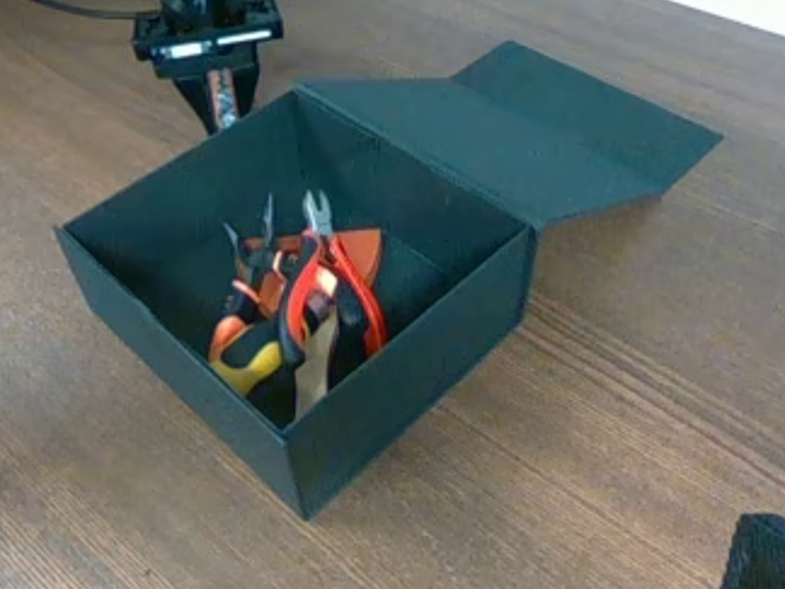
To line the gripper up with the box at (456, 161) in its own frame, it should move 6.4 cm right and 6.8 cm down.
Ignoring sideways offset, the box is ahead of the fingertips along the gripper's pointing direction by 38.1 cm.
